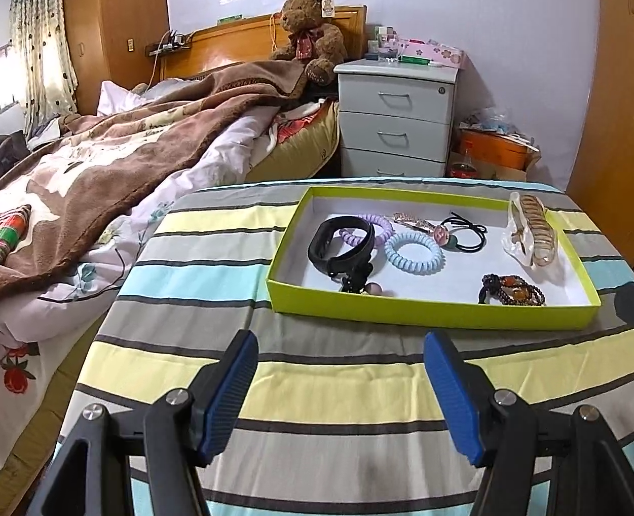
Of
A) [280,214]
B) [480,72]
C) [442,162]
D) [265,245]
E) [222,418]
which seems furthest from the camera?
[480,72]

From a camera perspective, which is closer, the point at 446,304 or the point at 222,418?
the point at 222,418

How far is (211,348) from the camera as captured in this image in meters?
0.222

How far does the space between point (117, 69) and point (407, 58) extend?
173.8 centimetres

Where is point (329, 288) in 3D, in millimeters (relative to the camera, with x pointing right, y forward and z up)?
(10, 258, -26)

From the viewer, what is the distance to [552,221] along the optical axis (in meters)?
0.266

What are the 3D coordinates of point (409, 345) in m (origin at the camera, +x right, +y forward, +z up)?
(0.066, 0.212, -0.064)

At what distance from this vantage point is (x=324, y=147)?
1012 millimetres

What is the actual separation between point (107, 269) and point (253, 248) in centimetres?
30.9

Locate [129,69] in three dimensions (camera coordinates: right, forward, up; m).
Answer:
(-1.247, 1.485, 1.204)

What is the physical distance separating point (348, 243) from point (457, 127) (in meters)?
1.162

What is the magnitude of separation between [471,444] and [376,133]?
105.9 cm

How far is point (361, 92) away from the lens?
92.1 cm

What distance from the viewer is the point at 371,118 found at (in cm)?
96.8

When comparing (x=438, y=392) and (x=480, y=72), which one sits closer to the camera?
(x=438, y=392)

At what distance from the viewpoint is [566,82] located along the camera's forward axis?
85.3 cm

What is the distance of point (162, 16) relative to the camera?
147.9 cm

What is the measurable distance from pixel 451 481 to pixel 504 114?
135.8cm

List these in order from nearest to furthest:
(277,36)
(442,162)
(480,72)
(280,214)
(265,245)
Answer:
(265,245) < (280,214) < (442,162) < (480,72) < (277,36)

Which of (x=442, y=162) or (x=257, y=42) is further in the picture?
(x=257, y=42)

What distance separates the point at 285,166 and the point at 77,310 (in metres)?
0.673

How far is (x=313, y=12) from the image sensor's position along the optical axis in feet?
3.038

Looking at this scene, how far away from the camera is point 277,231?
32.6 cm
